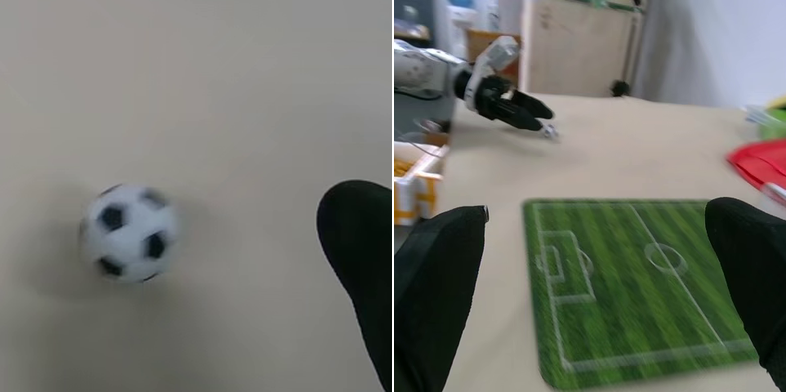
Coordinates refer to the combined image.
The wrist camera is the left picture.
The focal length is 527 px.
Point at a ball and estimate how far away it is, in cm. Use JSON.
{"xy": [130, 233], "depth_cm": 11.7}
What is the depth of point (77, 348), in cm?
11.0
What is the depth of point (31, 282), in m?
0.119
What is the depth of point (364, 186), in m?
0.096
